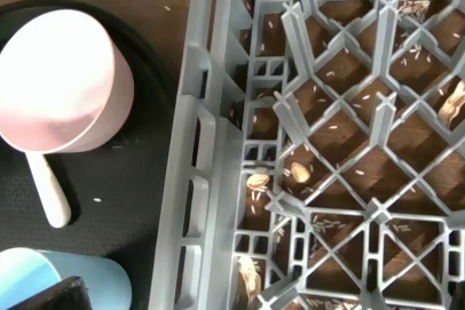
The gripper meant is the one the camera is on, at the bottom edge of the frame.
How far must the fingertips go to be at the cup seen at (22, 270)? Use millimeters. 218 millimeters.
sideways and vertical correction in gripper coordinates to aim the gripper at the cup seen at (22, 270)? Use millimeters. Left: 159 millimeters, down: 92 millimeters.
